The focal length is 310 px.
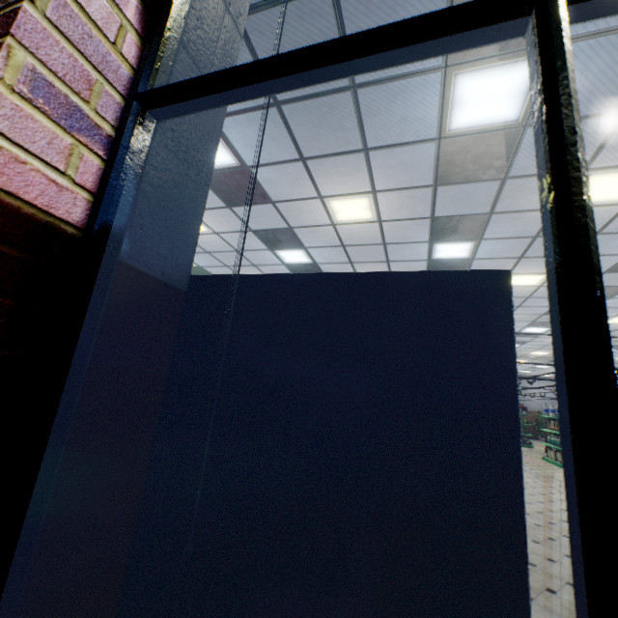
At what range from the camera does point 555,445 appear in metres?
12.9

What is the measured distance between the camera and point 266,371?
1034mm

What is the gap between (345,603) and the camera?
0.79 m

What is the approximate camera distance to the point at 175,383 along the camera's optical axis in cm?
113

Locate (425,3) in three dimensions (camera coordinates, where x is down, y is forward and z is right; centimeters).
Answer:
(-246, 249, 94)

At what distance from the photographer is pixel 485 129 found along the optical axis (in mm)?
3559

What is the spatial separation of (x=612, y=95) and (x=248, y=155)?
13.3 feet

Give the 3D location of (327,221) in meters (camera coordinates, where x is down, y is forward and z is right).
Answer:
(-1.66, 5.86, 0.36)

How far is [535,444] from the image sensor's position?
2072cm

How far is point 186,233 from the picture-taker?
1225 millimetres

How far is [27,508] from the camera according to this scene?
2.28 ft

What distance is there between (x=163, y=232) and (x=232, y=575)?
1111 mm

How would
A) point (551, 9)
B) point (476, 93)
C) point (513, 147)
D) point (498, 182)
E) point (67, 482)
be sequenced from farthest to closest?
1. point (498, 182)
2. point (513, 147)
3. point (476, 93)
4. point (67, 482)
5. point (551, 9)

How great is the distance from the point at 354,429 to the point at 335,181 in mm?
4458

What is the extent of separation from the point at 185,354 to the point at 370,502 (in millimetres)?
786

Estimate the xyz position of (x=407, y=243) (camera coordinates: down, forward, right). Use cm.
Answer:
(-134, 635, 201)

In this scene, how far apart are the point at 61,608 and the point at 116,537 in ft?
0.58

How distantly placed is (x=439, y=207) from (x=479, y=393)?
492cm

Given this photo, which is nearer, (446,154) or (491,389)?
(491,389)

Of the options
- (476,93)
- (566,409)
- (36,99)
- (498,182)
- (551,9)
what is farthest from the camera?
(498,182)

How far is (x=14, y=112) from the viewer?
2.29 ft

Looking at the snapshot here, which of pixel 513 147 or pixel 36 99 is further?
pixel 513 147

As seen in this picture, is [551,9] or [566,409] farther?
[551,9]
